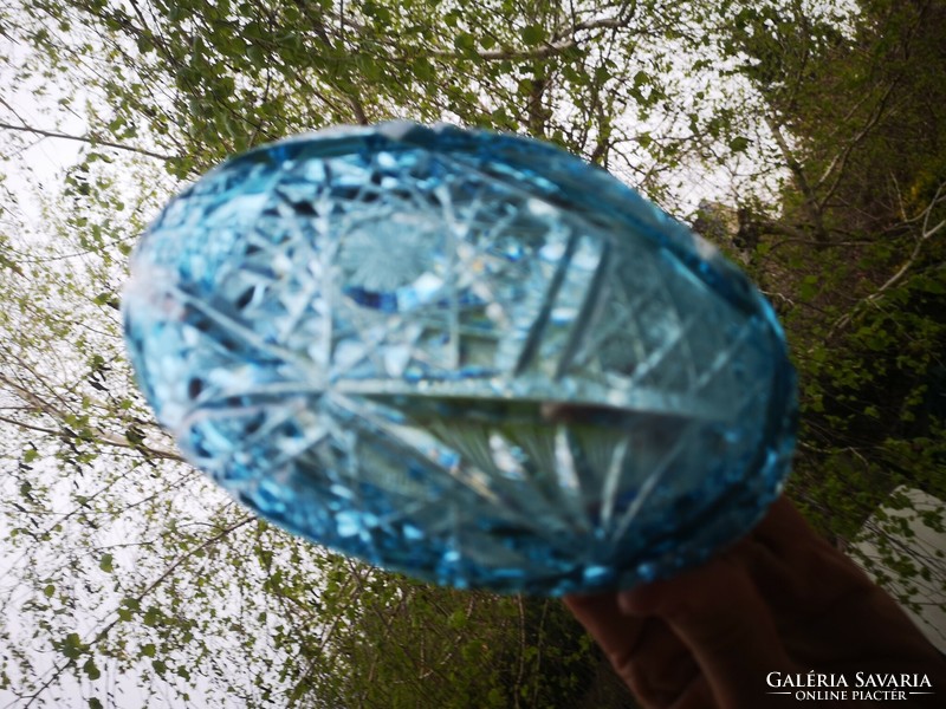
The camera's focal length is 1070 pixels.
<question>Under 27 in from the camera, the blue crystal bowl at (464, 359)? Answer yes or no.</question>
<answer>Yes</answer>
<question>camera to pixel (588, 268) distance pls</question>
<answer>Roughly 11.9 in.</answer>
<question>what depth is pixel (606, 433) at</question>
<answer>I'd say 11.6 in.</answer>
<question>What's the depth to pixel (229, 323)?</question>
<answer>12.2 in, roughly.</answer>
<question>what is distance of pixel (382, 318) to the camera</question>
<answer>Somewhere near 11.7 in.</answer>
<question>Measure the straight-line distance from the blue crystal bowl at (464, 359) to pixel (382, 318).</question>
<answer>approx 1.0 in</answer>
